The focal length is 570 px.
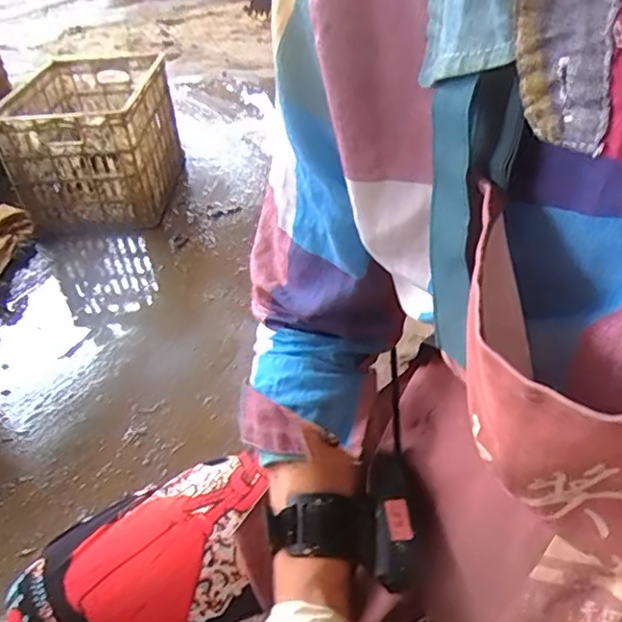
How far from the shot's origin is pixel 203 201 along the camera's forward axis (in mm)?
1654

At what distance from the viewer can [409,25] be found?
0.207m

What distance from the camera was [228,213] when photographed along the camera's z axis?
5.180 ft

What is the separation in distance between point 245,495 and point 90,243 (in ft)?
4.192

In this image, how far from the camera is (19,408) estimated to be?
105.5 centimetres

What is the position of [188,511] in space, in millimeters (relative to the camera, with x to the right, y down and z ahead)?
(-90, 148, 414)

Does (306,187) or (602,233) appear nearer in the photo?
(602,233)

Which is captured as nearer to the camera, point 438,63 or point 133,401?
point 438,63

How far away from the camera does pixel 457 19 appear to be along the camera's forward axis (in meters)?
0.171

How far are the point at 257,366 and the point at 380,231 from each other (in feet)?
0.539

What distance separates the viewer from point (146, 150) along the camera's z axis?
148.9cm

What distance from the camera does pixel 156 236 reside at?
153.4cm

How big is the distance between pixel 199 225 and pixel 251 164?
0.345 metres

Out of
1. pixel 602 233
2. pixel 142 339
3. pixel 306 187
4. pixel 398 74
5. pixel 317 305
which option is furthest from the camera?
pixel 142 339

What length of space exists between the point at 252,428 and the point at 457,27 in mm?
252

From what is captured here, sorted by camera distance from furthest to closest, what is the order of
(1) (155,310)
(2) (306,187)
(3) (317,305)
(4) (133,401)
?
1. (1) (155,310)
2. (4) (133,401)
3. (3) (317,305)
4. (2) (306,187)

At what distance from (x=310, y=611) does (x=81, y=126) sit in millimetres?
1298

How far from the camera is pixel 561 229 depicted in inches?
7.76

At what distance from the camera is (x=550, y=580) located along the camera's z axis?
26.7cm

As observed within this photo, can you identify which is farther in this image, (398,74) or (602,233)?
(398,74)

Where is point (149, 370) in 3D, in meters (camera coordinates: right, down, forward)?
(-0.318, 0.118, 1.122)

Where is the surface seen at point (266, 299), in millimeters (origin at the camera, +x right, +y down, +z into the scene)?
(-28, -7, 364)

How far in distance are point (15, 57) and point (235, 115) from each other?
1.028 meters
